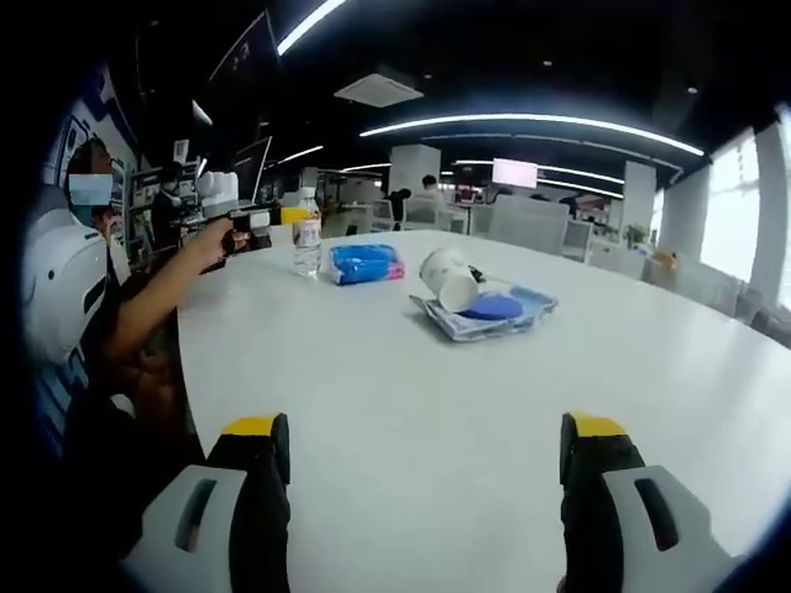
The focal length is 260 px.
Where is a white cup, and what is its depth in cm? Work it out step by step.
Location: (446, 274)
Edge pixels: (431, 290), (469, 271)
Apparent span = √((469 - 431)² + (290 - 271)²) = 42 px
Actual span ≈ 5.5 cm
Distance from the camera = focal length × actual span / apparent span = 260 × 5.5 / 42 = 34.0 cm
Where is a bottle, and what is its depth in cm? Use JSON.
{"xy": [305, 229], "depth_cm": 45.6}
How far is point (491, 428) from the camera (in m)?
0.183
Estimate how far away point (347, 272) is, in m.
0.456
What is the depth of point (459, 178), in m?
3.919
